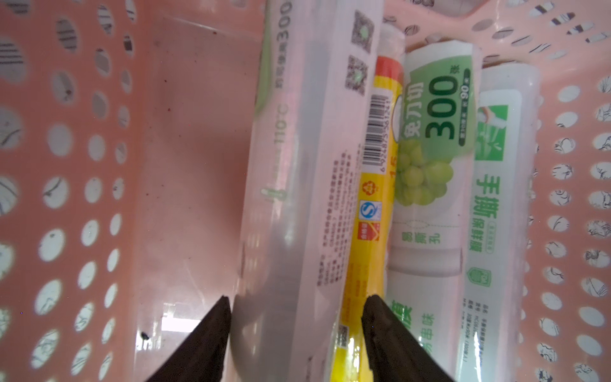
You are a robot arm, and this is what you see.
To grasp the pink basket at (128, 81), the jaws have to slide left.
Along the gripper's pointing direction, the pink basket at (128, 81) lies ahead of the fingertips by 4.1 cm.
